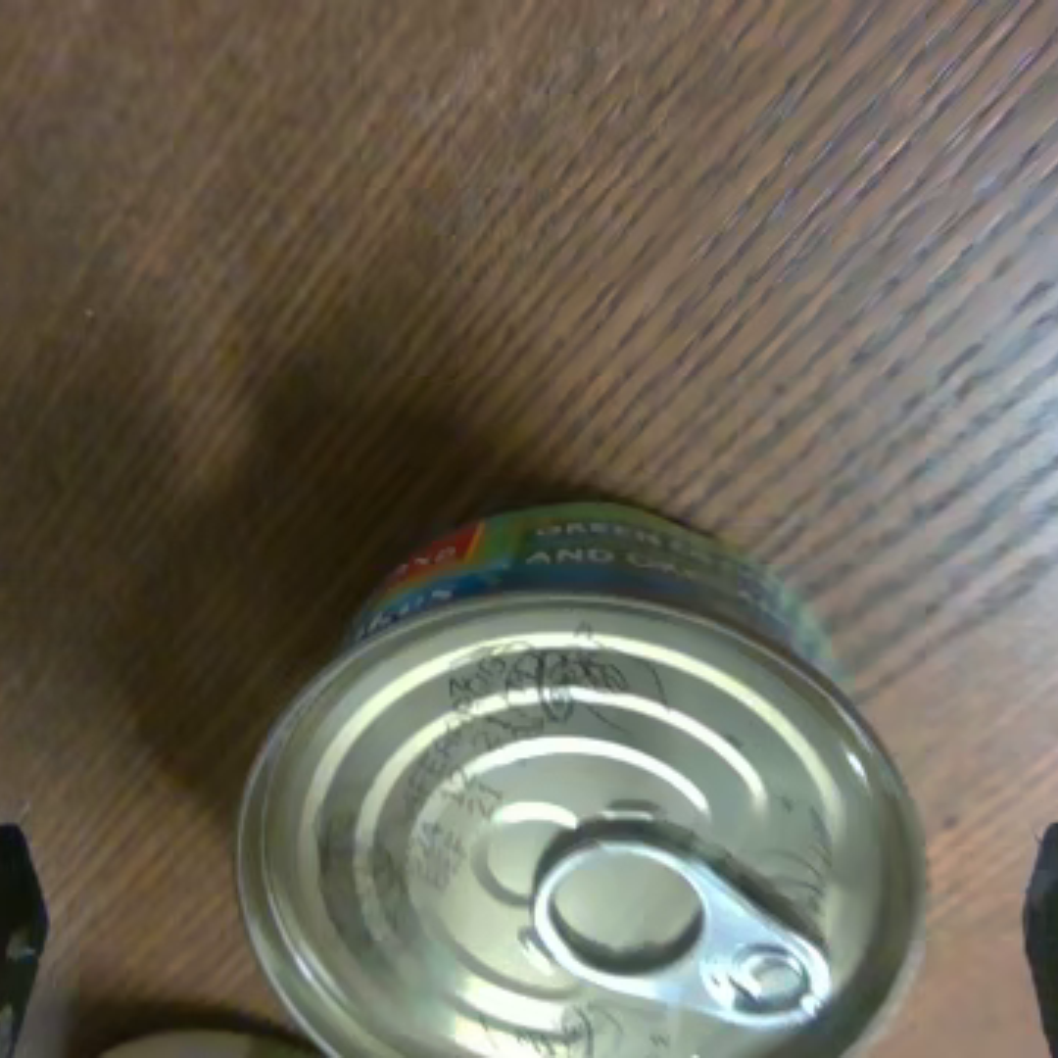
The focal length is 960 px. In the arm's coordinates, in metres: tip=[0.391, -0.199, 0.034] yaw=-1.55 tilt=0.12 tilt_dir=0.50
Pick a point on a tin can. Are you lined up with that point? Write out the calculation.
Tin can: at (580, 836)
Spot straight below the gripper: (545, 813)
Error right in the picture ≈ 0.004 m
Error up in the picture ≈ -0.002 m
Picture right, in the arm's axes = (cos(yaw), sin(yaw)) = (cos(-1.55), sin(-1.55)) = (0.021, -1.000)
Picture up, in the arm's axes = (-sin(yaw), cos(yaw)) = (1.000, 0.021)
Move = error right × picture right + error up × picture up = 0.004 × (0.021, -1.000) + (-0.002) × (1.000, 0.021) = (-0.002, -0.004) m
Target = tip + move = (0.391, -0.199) + (-0.002, -0.004) = (0.389, -0.203) m
Length of the move = √((-0.002)² + (-0.004)²) = 0.004 m
Lined up (within 0.02 m)? 0.004 < 0.02, so yes
